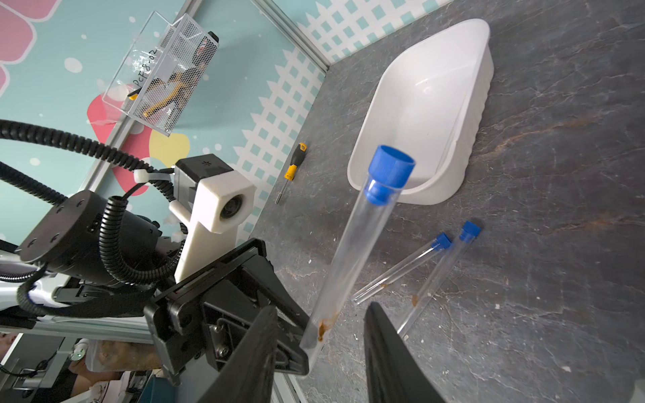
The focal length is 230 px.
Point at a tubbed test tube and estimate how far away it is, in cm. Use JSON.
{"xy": [437, 245], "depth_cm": 27.2}
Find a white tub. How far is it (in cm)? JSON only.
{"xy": [424, 114], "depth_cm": 38.0}
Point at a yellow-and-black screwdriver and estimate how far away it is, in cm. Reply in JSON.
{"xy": [301, 150], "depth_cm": 65.0}
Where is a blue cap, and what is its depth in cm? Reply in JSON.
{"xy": [471, 230], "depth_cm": 25.2}
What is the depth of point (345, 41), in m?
0.729
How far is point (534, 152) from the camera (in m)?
0.245
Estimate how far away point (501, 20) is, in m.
0.343
